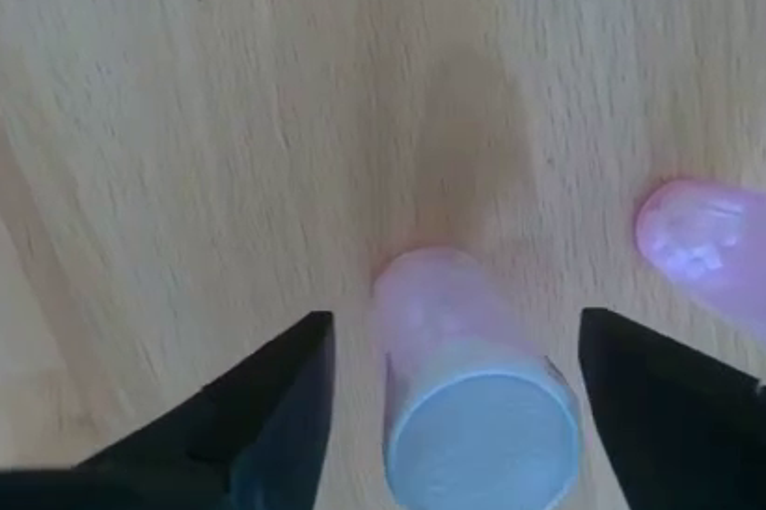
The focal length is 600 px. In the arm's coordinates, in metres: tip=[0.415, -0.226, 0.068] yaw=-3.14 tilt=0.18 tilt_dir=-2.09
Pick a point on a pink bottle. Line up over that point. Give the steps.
Pink bottle: pixel (459, 382)
Going straight down, the gripper lands at: (455, 339)
Gap right in the picture ~ -0.006 m
Gap up in the picture ~ 0.007 m, ignoring height (the point only appears below the landing spot because of the viewpoint)
Picture right, in the arm's axes = (cos(yaw), sin(yaw)) = (cos(-3.14), sin(-3.14)) = (-1.000, -0.002)
Picture up, in the arm's axes = (-sin(yaw), cos(yaw)) = (0.002, -1.000)
Move = gap right * picture right + gap up * picture up = -0.006 * (-1.000, -0.002) + 0.007 * (0.002, -1.000) = (0.006, -0.007) m
Target = tip + move = (0.415, -0.226) + (0.006, -0.007) = (0.421, -0.233) m
Length of the move = sqrt(0.006**2 + (-0.007)**2) = 0.009 m
Already lined up (within 0.02 m)? 0.009 < 0.02, so yes
